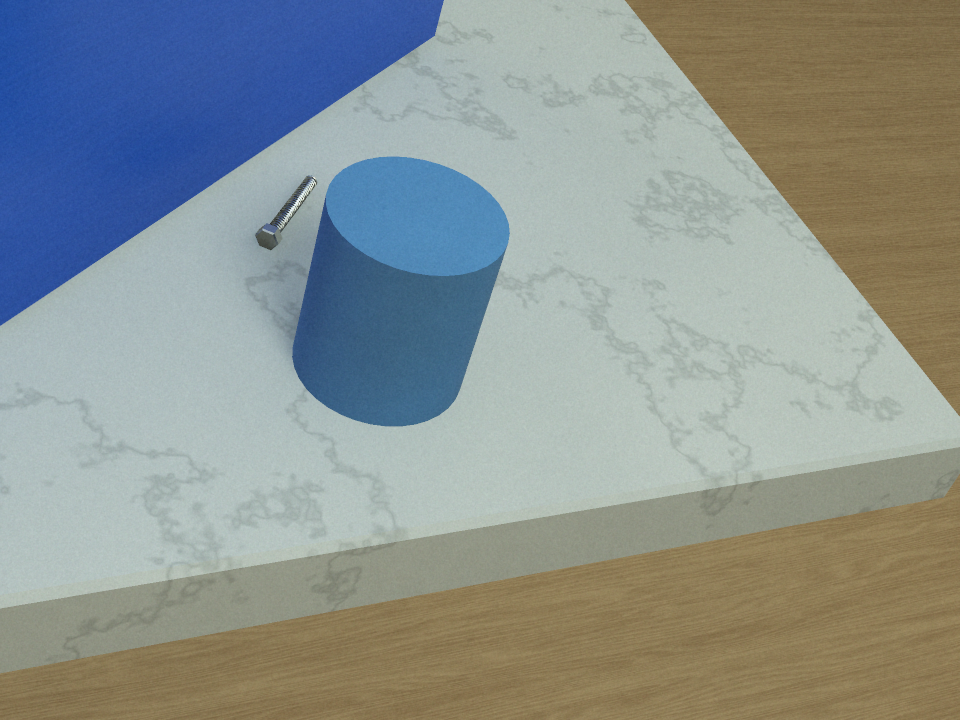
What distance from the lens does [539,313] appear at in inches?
16.80

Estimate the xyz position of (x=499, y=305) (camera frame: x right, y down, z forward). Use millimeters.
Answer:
(6, -15, 425)

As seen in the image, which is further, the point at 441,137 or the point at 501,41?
the point at 501,41

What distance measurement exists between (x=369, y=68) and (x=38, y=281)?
0.153 m

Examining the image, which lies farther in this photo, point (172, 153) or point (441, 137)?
point (441, 137)

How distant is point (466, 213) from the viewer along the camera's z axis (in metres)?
0.366

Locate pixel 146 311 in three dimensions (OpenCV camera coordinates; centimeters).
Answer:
(-8.7, -1.3, 38.8)

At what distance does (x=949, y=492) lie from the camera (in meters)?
1.432

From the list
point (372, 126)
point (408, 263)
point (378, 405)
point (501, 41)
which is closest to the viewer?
point (408, 263)

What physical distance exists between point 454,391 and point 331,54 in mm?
128

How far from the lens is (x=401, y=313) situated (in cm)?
35.3

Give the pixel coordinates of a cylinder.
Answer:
(397, 289)

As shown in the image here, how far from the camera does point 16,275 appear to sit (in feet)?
1.193

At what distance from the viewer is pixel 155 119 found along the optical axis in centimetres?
38.3

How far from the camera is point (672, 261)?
461 mm

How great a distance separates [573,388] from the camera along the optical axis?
0.407 metres

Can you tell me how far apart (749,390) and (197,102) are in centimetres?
17.2

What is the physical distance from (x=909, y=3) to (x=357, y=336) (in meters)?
2.032
